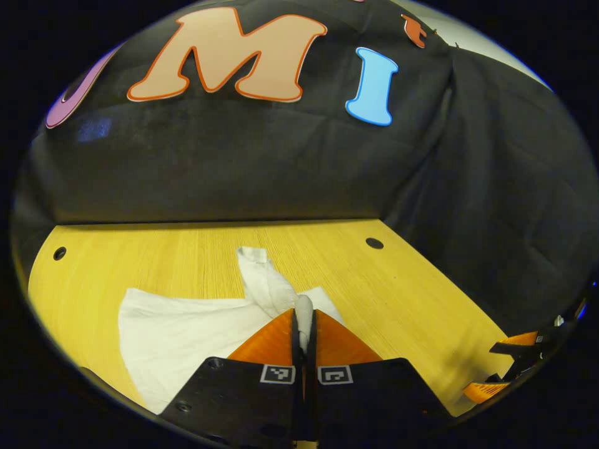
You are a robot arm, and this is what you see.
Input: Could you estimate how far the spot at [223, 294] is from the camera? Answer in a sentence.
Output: The spot at [223, 294] sits 282 mm from the camera.
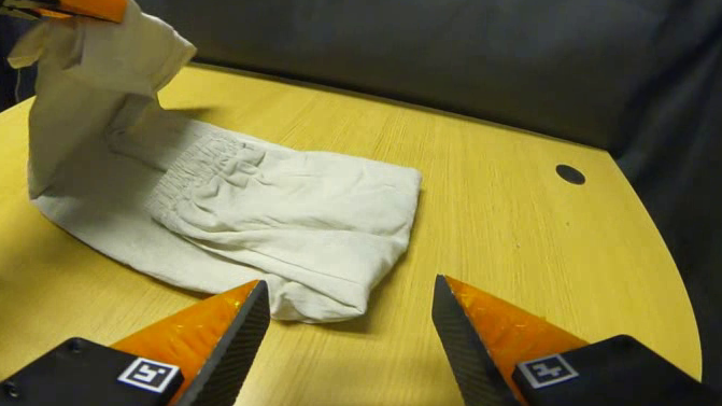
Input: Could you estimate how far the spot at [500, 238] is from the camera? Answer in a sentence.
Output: The spot at [500, 238] sits 372 mm from the camera.
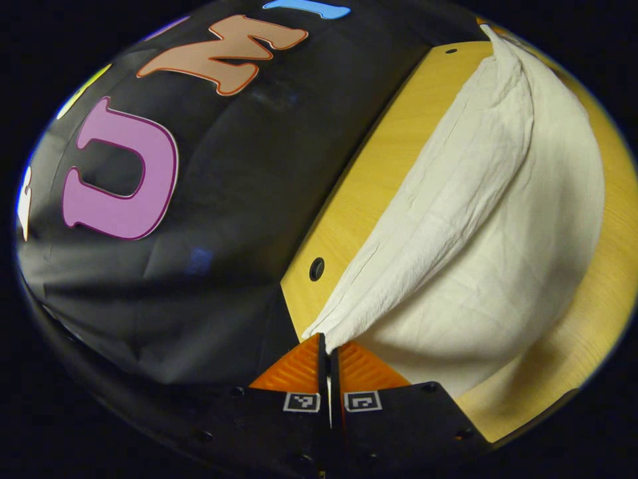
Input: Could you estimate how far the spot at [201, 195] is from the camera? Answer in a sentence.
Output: The spot at [201, 195] sits 369 mm from the camera.
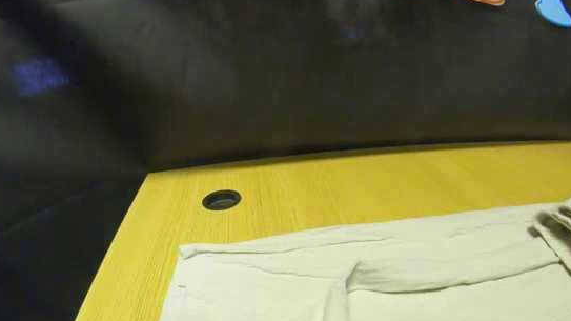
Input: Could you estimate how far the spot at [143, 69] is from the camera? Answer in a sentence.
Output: The spot at [143, 69] sits 445 mm from the camera.
